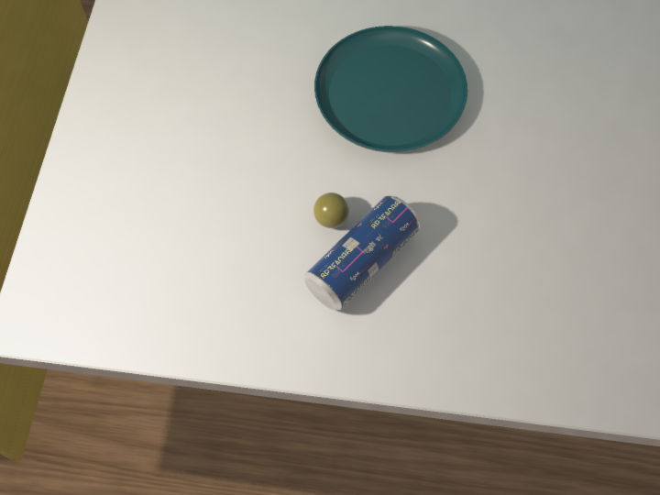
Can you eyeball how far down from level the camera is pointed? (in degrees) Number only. 64
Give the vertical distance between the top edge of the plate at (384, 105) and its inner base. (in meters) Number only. 0.015
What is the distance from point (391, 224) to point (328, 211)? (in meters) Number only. 0.073
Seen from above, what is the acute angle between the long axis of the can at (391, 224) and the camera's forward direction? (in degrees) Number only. 43
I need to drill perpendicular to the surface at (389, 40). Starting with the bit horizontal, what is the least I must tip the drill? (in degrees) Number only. 62
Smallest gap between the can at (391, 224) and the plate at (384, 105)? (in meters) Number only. 0.068
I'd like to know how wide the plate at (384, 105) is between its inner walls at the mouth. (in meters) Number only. 0.180
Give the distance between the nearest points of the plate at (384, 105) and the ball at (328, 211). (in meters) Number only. 0.073
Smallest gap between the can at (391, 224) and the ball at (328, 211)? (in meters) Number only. 0.016
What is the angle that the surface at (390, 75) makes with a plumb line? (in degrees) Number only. 90
